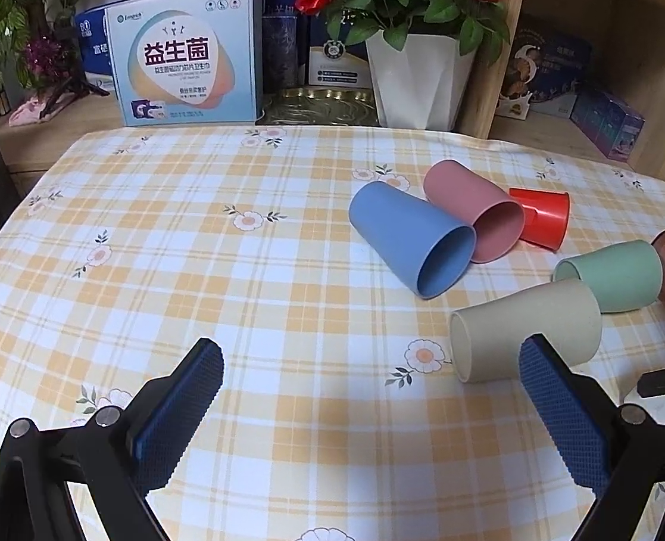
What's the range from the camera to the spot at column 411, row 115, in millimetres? 499
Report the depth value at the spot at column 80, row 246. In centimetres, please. 33.7
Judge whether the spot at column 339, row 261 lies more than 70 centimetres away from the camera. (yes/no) No.
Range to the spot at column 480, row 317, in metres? 0.234
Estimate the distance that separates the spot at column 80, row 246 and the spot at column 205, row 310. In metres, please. 0.185
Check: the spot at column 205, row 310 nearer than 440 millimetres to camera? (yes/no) Yes.
